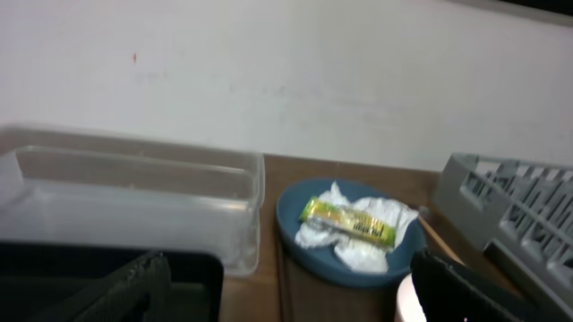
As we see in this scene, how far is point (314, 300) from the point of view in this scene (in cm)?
32.8

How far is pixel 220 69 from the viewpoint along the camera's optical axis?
0.549 metres

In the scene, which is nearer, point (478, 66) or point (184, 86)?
point (184, 86)

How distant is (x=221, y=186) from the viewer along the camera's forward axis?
438mm

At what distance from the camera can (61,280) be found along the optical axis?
0.293 meters

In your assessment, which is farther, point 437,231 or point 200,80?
point 200,80

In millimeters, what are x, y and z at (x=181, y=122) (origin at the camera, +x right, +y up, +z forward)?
(-217, 80, 587)

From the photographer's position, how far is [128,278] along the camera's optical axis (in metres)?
0.079

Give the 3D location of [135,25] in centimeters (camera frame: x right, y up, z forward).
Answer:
(-26.6, 23.6, 50.0)

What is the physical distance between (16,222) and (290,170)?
1.370 feet

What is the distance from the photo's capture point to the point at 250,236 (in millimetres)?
396

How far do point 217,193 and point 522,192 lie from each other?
0.622 m

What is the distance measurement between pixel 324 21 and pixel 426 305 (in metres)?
0.539

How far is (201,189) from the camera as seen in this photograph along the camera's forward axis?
0.441 meters

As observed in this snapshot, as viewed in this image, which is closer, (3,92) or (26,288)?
(26,288)

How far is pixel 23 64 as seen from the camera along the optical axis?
507 mm

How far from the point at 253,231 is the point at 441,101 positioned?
0.500 metres
